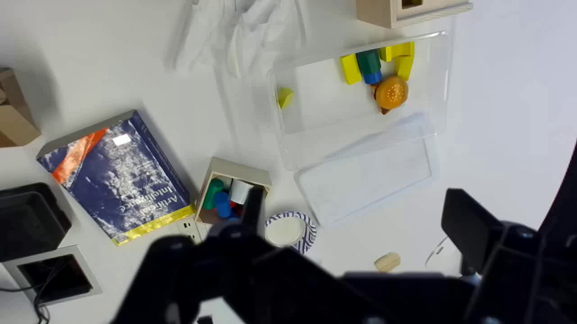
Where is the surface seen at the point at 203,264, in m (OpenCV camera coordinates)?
(-0.029, 0.034, 0.110)

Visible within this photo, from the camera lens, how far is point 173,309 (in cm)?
8.3

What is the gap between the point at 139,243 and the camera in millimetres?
775

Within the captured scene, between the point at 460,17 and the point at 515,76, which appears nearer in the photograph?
the point at 460,17

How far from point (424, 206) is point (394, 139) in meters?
0.254

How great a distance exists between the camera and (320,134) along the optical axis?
0.732 metres

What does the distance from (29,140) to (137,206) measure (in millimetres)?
214

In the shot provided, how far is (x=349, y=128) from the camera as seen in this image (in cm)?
74.2

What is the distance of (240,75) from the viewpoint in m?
0.621

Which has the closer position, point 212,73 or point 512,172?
point 212,73

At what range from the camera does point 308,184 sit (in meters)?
0.797

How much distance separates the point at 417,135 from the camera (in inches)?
31.12

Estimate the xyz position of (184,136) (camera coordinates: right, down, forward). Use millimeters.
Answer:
(-218, -56, 673)

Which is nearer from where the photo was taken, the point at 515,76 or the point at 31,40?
the point at 31,40

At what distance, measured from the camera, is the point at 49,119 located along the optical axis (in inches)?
23.69

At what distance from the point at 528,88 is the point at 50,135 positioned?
1037mm

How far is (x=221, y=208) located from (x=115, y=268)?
337 millimetres
